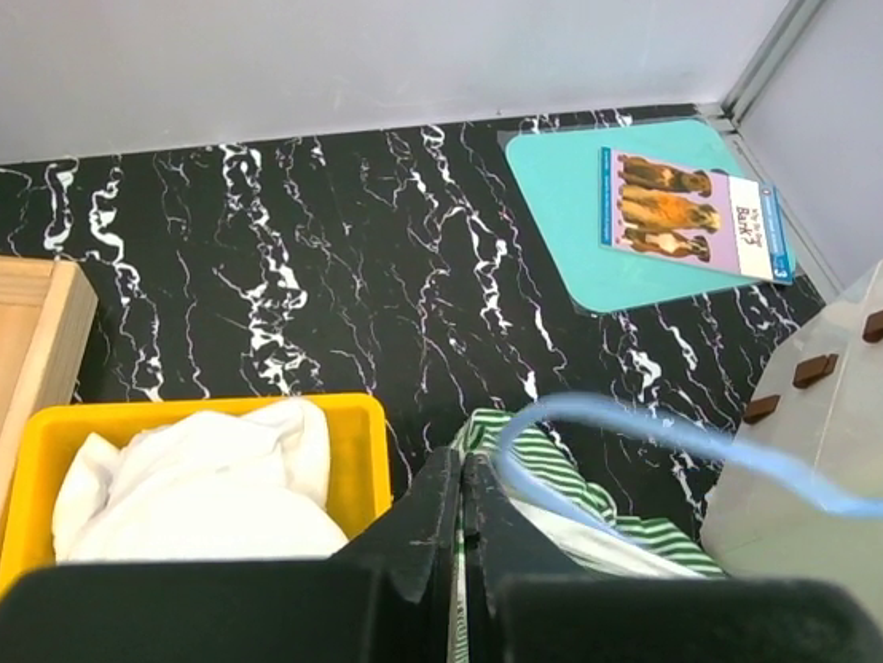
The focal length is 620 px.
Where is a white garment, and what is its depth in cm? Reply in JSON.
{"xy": [209, 486], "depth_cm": 40.7}
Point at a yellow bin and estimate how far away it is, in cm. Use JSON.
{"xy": [58, 431], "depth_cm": 43.3}
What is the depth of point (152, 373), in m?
0.523
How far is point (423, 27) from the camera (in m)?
0.615
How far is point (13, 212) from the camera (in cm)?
56.6
